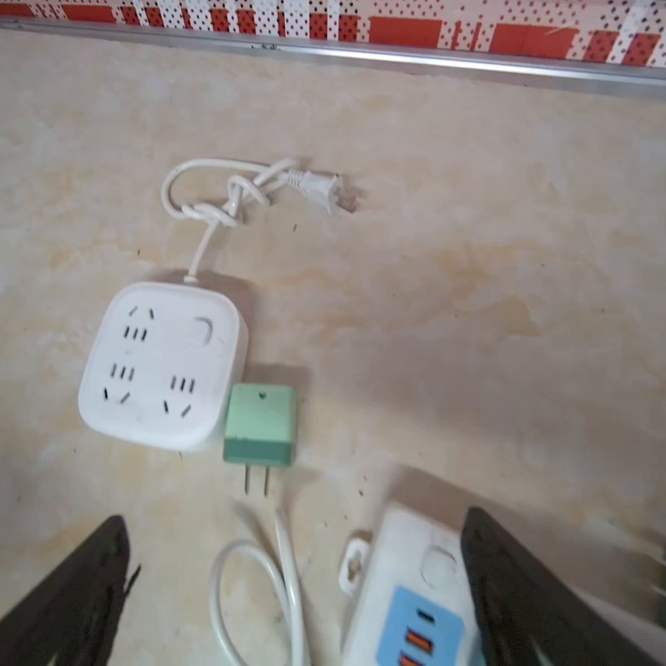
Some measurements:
Is the white square socket block at column 162, row 364 to the right of the long white power strip at column 403, row 581 or to the left of it, in the image?
left
gripper right or left of the green plug at column 259, row 423?
right
When the green plug at column 259, row 423 is moved to the long white power strip at column 403, row 581, is the motion up or down in the image?
down
Starting at the white square socket block at column 162, row 364 in the picture, would you move down or up to reach the long white power strip at column 403, row 581?
down
